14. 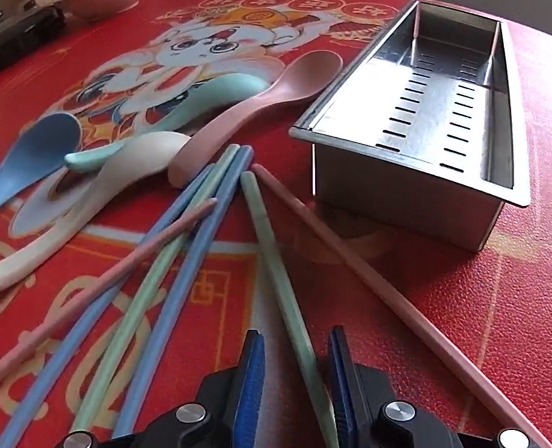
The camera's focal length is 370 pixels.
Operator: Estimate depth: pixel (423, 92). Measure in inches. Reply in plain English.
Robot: By my estimate, pixel (423, 92) is 9.6 in from the camera.
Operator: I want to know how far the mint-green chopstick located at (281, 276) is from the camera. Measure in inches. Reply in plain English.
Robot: In camera coordinates, the mint-green chopstick located at (281, 276) has a depth of 5.7 in.
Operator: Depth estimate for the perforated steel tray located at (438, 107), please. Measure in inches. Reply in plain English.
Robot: The range from the camera to the perforated steel tray located at (438, 107) is 9.0 in.
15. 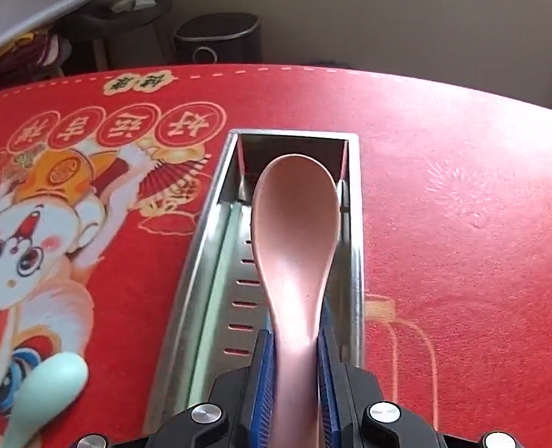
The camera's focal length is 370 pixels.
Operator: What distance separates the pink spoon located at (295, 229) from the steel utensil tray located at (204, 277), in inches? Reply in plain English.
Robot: The vector from the pink spoon located at (295, 229) to the steel utensil tray located at (204, 277) has a length of 3.4 in.
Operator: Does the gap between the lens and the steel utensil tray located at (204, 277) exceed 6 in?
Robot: yes
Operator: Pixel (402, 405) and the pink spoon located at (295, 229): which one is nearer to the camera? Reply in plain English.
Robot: Between pixel (402, 405) and the pink spoon located at (295, 229), the one more in the foreground is the pink spoon located at (295, 229).
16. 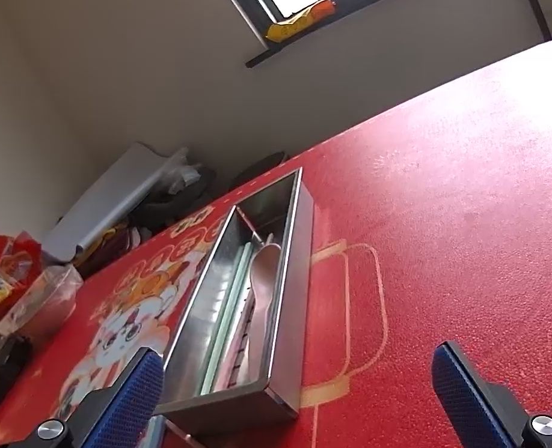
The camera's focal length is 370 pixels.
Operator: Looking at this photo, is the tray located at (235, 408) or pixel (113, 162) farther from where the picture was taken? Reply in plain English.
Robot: Checking the tray located at (235, 408) against pixel (113, 162), the farther from the camera turns out to be pixel (113, 162).
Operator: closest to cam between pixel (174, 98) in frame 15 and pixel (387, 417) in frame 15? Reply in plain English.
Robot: Looking at pixel (174, 98) in frame 15 and pixel (387, 417) in frame 15, the camera sits closer to pixel (387, 417) in frame 15.
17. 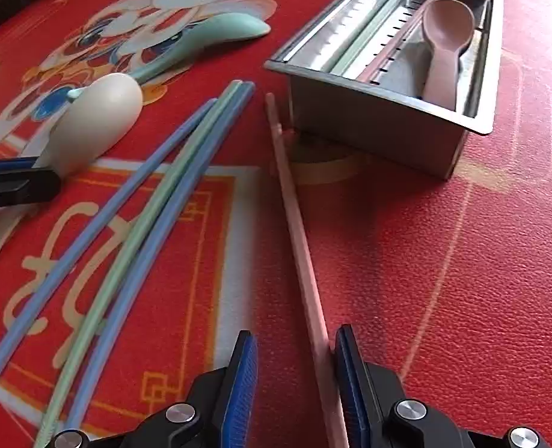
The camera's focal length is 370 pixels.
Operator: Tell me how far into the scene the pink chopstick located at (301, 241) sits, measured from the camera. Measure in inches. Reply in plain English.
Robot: The distance from the camera to the pink chopstick located at (301, 241) is 5.8 in.
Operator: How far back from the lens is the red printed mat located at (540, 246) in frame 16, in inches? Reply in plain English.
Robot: Along the camera's viewing axis, the red printed mat located at (540, 246) in frame 16 is 7.0 in out.
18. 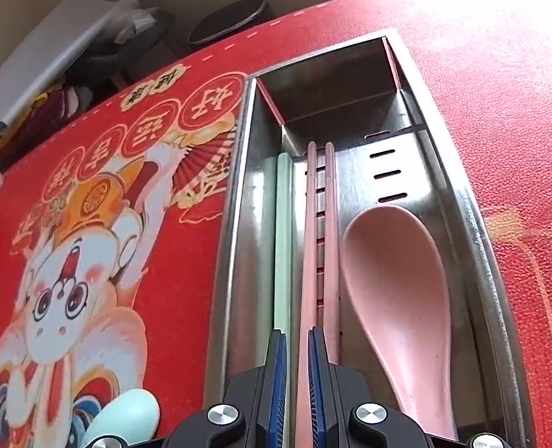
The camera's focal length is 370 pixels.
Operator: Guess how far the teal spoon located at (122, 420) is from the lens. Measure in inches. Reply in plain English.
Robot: The camera's distance to the teal spoon located at (122, 420) comes out to 5.9 in.
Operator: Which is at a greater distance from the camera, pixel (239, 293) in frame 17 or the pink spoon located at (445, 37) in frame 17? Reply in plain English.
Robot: For pixel (239, 293) in frame 17 versus the pink spoon located at (445, 37) in frame 17, the deeper object is the pink spoon located at (445, 37) in frame 17.
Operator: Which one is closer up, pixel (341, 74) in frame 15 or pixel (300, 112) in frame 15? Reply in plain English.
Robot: For pixel (341, 74) in frame 15 versus pixel (300, 112) in frame 15, closer to the camera is pixel (300, 112) in frame 15.
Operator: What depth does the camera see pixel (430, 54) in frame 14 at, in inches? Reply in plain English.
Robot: The camera's distance to pixel (430, 54) in frame 14 comes out to 11.6 in.
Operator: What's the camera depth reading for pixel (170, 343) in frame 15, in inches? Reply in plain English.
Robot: The distance from the camera to pixel (170, 343) in frame 15 is 6.6 in.
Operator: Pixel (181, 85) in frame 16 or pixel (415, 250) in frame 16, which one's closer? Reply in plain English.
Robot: Of pixel (415, 250) in frame 16 and pixel (181, 85) in frame 16, the camera is closer to pixel (415, 250) in frame 16.
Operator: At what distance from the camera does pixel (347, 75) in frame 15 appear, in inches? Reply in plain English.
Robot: The scene depth at pixel (347, 75) in frame 15 is 16.7 in.
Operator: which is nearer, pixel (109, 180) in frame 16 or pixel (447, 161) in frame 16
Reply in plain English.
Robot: Of the two, pixel (109, 180) in frame 16 and pixel (447, 161) in frame 16, the one nearest the camera is pixel (447, 161) in frame 16.
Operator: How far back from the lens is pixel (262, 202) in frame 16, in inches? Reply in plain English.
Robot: Pixel (262, 202) in frame 16 has a depth from the camera of 16.8 in.
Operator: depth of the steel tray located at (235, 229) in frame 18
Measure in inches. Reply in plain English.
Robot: The scene depth at the steel tray located at (235, 229) in frame 18 is 5.9 in.
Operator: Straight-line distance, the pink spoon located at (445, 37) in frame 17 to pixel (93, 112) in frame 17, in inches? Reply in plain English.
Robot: A string stretched from the pink spoon located at (445, 37) in frame 17 to pixel (93, 112) in frame 17 would measure 8.4 in.
